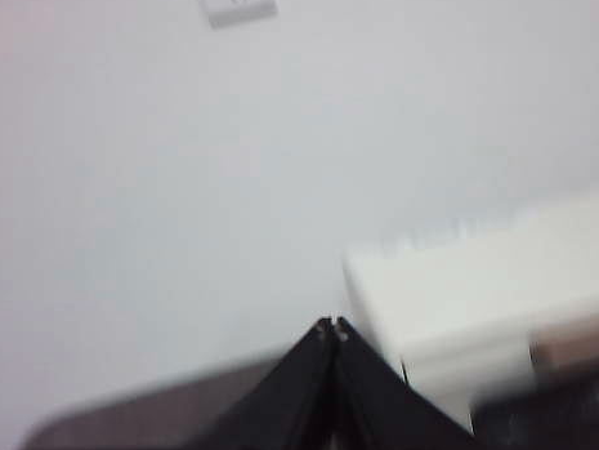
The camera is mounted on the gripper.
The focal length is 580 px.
[INFO] closer one (the surface at column 459, row 110, the oven @ column 554, row 283): the oven @ column 554, row 283
[INFO] the surface at column 316, row 259 z-depth: 76.7 centimeters
[INFO] nearer of the surface at column 305, row 342 and the surface at column 273, row 88: the surface at column 305, row 342
[INFO] camera-nearest of the surface at column 237, row 10 and the surface at column 518, row 435: the surface at column 518, row 435
[INFO] the surface at column 259, row 163 depth (from camera): 72.1 centimeters
